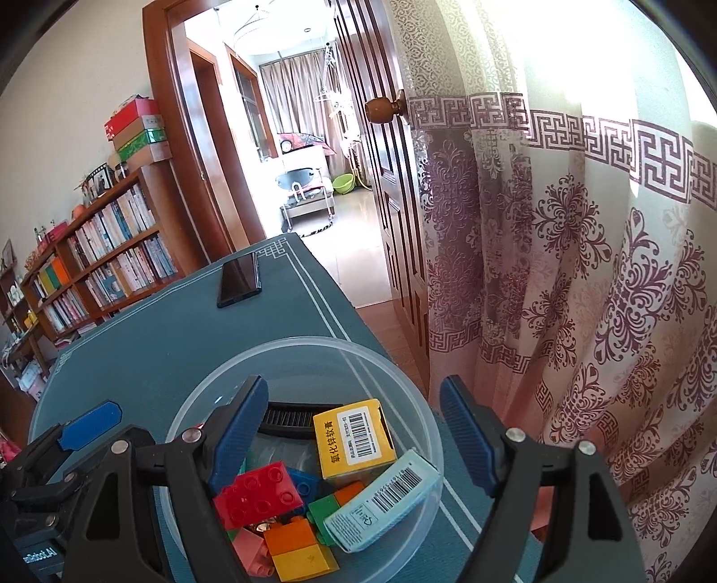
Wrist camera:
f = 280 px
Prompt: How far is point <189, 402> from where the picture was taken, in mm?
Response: 213 millimeters

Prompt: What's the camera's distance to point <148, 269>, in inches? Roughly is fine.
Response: 41 inches

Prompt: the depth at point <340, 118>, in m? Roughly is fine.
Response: 3.70 meters

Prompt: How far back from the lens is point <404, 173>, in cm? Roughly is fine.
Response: 57 centimeters

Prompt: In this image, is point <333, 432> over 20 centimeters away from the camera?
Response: no

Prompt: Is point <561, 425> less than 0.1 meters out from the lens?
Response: no

